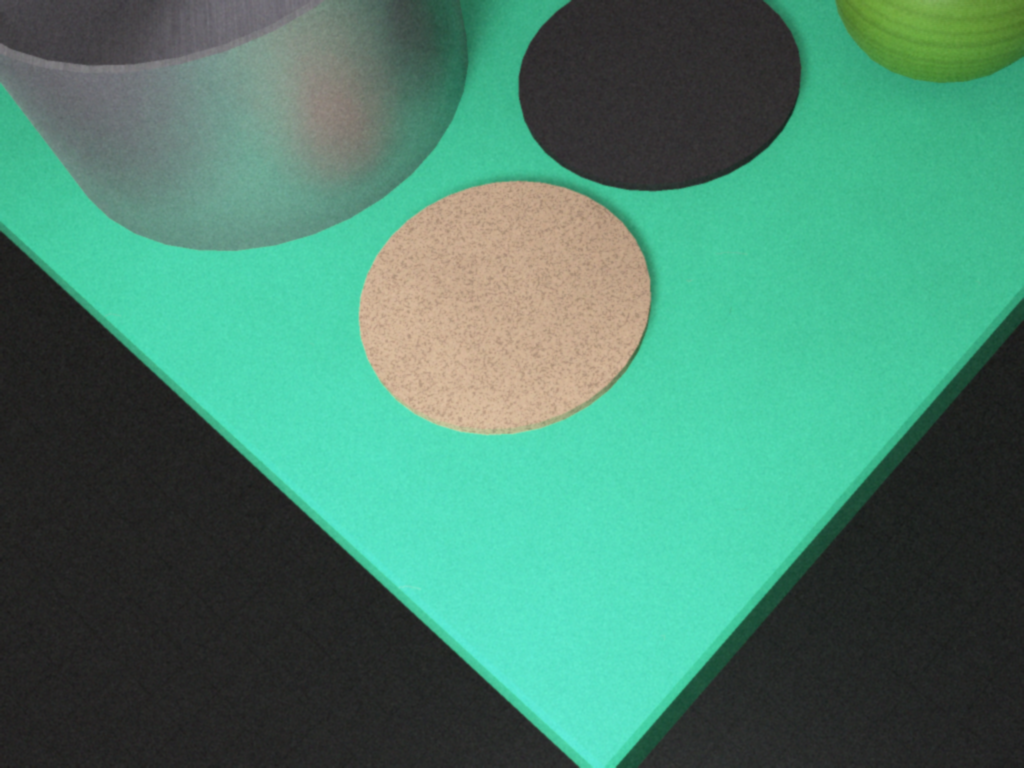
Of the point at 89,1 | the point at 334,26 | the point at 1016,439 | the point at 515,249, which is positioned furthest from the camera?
the point at 1016,439

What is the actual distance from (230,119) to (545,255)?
11.3 centimetres

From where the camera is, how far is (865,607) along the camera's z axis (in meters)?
1.175

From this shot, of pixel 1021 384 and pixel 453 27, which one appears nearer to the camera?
pixel 453 27

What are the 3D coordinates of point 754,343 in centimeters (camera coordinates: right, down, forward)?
(7.9, -1.3, 40.0)

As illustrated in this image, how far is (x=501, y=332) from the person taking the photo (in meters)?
0.410

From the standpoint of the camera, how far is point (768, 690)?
1150 mm

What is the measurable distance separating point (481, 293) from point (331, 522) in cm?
9.3

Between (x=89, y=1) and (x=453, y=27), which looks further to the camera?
(x=89, y=1)

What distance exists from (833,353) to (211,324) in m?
0.213

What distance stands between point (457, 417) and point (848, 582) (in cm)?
88.3

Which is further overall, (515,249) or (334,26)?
(515,249)

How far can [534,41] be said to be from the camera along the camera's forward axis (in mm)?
473

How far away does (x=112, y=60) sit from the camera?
500mm

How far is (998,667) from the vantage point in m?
1.131

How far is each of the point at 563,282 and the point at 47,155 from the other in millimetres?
219

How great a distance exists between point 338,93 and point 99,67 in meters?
0.074

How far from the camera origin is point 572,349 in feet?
1.323

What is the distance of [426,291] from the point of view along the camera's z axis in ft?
1.387

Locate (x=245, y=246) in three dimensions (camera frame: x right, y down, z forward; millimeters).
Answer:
(-97, -50, 446)

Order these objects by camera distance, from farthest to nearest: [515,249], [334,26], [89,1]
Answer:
[89,1] → [515,249] → [334,26]

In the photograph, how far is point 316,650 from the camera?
123.0 cm

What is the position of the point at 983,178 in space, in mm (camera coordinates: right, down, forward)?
(161, -70, 419)
